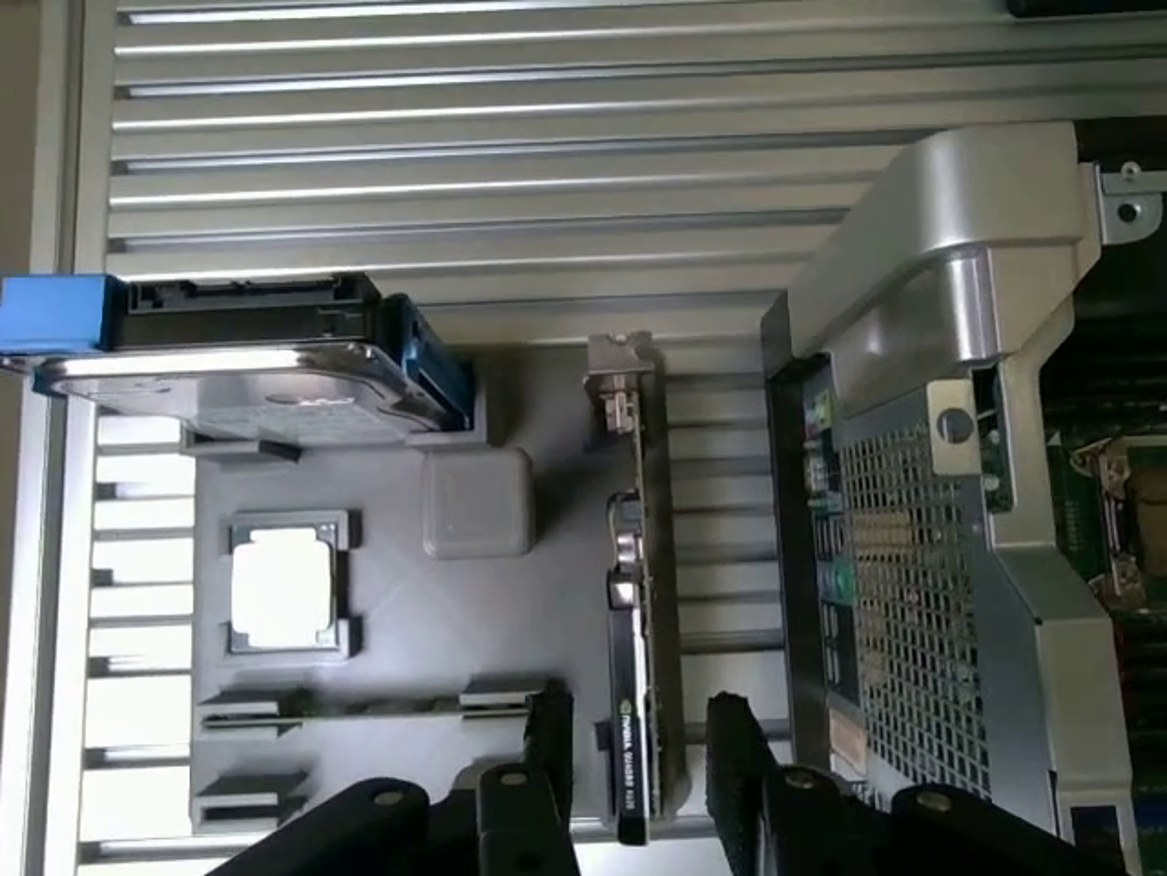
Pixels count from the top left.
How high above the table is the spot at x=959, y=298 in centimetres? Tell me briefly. It's 16.1 cm up.
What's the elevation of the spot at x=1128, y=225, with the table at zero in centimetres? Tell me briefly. It's 16.7 cm up.
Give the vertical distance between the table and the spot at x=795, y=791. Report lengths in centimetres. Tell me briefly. It's 23.4 cm up.
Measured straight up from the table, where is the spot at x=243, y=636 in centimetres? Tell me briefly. It's 1.7 cm up.
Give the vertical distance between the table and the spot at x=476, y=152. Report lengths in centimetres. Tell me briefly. It's 0.0 cm up.
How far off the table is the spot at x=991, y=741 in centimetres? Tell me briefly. It's 14.6 cm up.
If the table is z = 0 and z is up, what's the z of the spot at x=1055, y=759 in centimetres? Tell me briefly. Its height is 17.0 cm.
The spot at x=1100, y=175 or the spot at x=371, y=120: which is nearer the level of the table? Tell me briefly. It's the spot at x=371, y=120.
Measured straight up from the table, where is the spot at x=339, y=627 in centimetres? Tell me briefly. It's 1.7 cm up.
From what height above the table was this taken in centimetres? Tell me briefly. The camera is at 33.4 cm.
